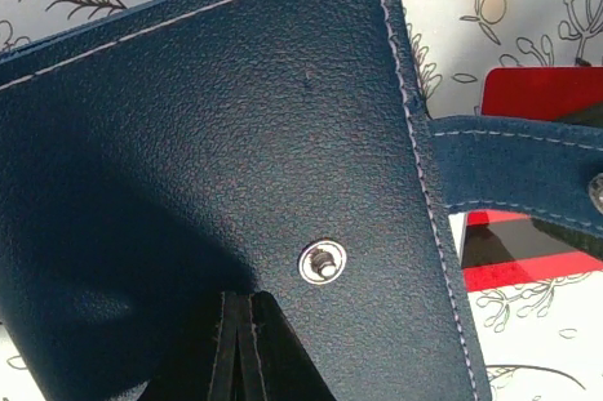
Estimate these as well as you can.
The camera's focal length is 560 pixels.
The up/down move of the end effector in its own frame that lines it up with the strap near x=521, y=165 is 2.3 cm up.
The red credit card near x=513, y=255 lies ahead of the gripper tips, along the gripper axis, by 3.7 cm.
The forward distance from the fingertips along the tool axis to the strap near x=521, y=165 is 1.4 cm.
